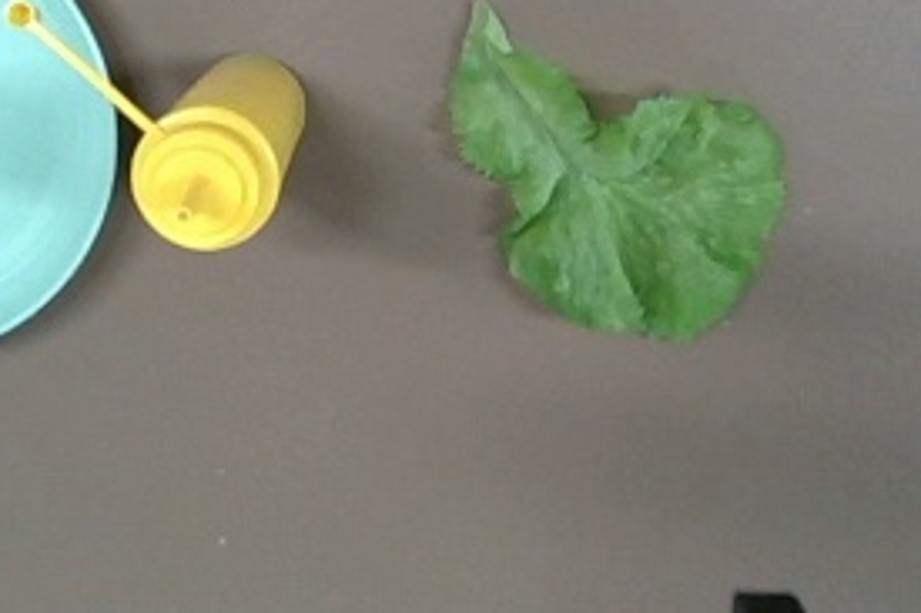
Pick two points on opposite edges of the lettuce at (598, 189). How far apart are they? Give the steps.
Physical size ~ 14.5 cm
Opposite edges: (453, 132), (762, 254)
Size in pixels = sqrt((762 - 453)**2 + (254 - 132)**2) = 332 px
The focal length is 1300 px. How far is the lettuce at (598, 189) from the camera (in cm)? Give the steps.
Distance = focal length * physical size / size in pixels = 1300 * 14.5 / 332 = 56.8 cm
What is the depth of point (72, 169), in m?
0.545
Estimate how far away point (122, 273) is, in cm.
56.8
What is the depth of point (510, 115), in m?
0.552
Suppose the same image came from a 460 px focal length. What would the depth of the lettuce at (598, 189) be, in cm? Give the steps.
Distance = focal length * physical size / size in pixels = 460 * 14.5 / 332 = 20.1 cm
